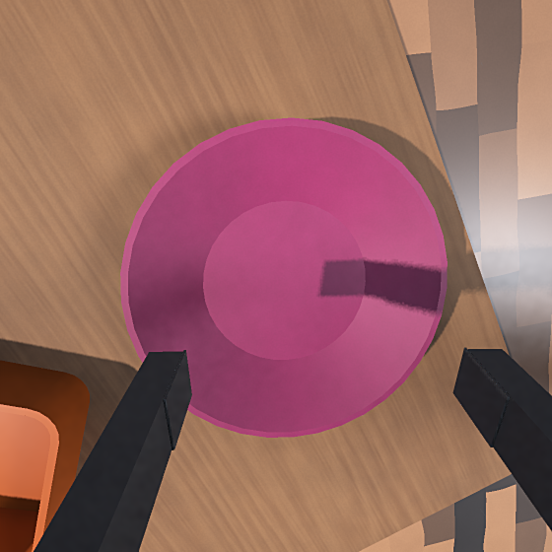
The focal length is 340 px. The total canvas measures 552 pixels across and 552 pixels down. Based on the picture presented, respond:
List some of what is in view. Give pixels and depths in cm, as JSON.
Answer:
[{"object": "plate", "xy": [286, 275], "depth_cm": 16.7}]

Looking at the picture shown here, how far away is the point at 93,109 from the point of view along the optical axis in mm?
145

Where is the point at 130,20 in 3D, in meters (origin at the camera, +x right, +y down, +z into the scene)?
(-0.060, -0.106, 0.140)

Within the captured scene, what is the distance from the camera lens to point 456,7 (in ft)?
0.51

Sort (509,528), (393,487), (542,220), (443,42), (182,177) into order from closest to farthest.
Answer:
(182,177), (443,42), (542,220), (393,487), (509,528)

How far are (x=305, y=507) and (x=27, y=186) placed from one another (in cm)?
22.8

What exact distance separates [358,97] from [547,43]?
9.7 centimetres

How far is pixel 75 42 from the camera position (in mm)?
139

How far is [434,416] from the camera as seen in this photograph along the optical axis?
0.20m

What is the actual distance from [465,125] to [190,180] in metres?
0.14

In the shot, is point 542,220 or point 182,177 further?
point 542,220

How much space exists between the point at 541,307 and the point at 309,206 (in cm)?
15.1

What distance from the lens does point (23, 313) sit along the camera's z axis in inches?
6.35

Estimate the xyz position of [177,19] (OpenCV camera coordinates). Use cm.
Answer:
(-4.1, -10.8, 14.1)

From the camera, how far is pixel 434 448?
0.20 metres

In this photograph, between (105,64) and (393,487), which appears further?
(393,487)

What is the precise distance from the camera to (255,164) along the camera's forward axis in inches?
5.65

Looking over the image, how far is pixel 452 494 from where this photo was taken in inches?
8.45
